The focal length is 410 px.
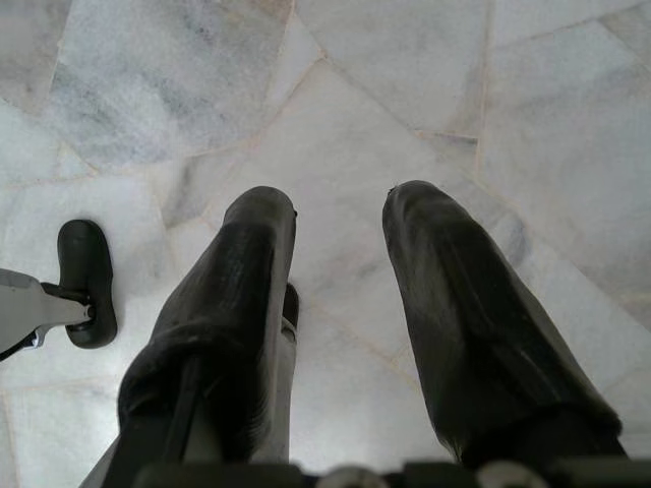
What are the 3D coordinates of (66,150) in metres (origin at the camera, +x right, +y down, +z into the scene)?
(-0.395, -0.133, 0.626)

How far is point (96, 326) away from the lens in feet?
1.979

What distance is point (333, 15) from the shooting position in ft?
2.072

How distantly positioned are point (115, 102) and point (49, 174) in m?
0.150

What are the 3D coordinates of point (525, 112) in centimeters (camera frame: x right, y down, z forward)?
(32.1, -20.1, 65.3)

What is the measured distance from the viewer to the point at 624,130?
0.664 meters

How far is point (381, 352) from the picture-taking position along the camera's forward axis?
651 mm

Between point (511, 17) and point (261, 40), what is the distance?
0.396 m

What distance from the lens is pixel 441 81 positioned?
64.4 centimetres

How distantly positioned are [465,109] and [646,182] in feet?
1.067

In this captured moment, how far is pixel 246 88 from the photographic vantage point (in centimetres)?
63.0

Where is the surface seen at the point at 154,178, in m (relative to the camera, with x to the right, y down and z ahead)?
(-0.263, -0.092, 0.633)

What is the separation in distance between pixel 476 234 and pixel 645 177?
2.560 ft

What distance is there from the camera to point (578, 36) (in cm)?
65.7

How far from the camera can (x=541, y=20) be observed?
2.140 feet

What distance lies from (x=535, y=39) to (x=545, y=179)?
22.4 cm

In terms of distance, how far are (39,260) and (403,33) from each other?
26.30 inches

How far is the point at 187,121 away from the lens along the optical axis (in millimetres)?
629
